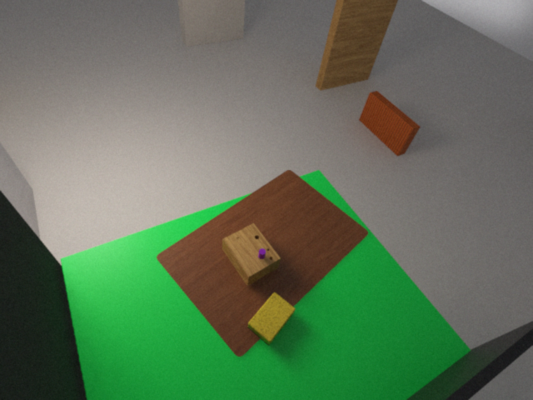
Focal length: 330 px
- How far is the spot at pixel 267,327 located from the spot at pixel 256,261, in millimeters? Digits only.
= 181
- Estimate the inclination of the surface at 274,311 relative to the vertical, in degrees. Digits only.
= 90
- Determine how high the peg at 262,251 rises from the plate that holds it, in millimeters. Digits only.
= 29
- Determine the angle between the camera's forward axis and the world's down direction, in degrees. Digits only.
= 39
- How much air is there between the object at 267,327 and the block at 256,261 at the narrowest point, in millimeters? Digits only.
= 67
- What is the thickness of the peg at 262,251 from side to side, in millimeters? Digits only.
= 19
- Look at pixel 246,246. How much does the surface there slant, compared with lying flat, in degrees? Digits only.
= 0
